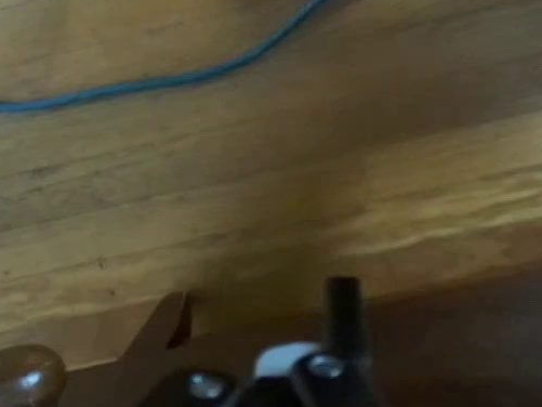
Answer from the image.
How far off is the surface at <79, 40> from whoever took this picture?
I'd say 78.2 cm.
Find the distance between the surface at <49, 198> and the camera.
Depth: 81.8 cm.
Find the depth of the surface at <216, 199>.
80.2 cm.
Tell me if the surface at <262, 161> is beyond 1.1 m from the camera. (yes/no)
no
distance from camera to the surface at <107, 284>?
Its depth is about 83.3 cm.
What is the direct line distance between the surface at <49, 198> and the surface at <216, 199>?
About 17.1 cm, straight-line.
